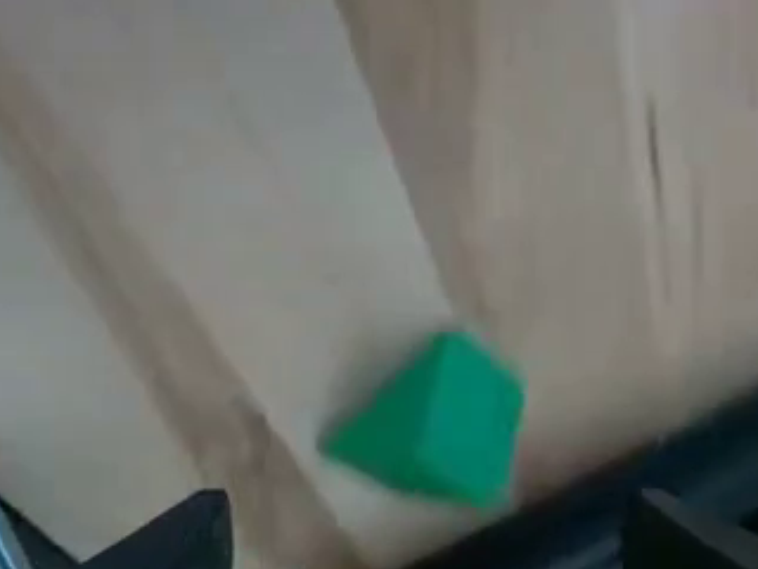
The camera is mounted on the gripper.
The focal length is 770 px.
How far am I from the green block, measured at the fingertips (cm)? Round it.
5
